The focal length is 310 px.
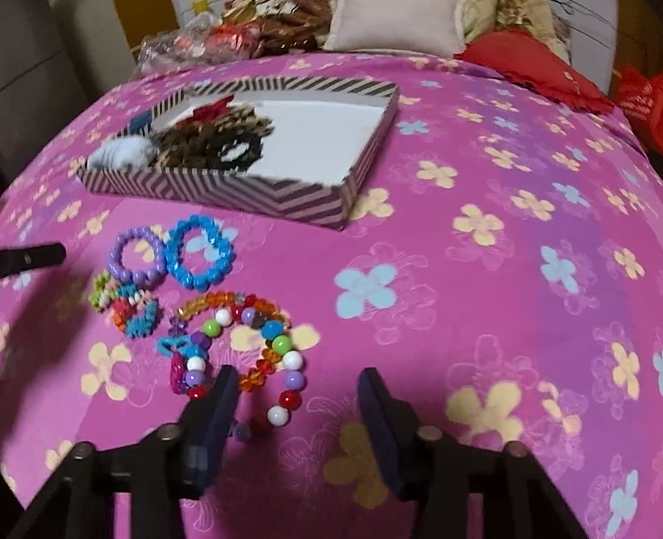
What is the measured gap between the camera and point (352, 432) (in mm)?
124

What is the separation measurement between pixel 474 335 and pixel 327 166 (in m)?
0.179

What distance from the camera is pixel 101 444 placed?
4.50 inches

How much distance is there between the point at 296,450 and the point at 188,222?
0.587 ft

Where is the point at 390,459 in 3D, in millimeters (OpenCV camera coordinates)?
(18, 52, 72)

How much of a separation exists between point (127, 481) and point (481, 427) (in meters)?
0.145

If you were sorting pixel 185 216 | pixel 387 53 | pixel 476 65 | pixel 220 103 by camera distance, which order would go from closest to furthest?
pixel 185 216 < pixel 220 103 < pixel 476 65 < pixel 387 53

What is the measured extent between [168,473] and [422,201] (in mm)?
223

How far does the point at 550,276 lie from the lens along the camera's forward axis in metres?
0.173

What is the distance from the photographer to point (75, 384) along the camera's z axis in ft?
0.449

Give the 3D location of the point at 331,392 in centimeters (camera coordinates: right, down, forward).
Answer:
(0.1, 5.9, 13.8)

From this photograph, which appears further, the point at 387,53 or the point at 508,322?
the point at 387,53

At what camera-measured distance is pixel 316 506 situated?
10.3 centimetres

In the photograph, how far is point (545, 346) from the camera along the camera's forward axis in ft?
0.467

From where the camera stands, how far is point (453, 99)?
0.372 m

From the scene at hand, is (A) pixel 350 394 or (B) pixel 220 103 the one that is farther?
(B) pixel 220 103

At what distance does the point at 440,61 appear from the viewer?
17.39 inches
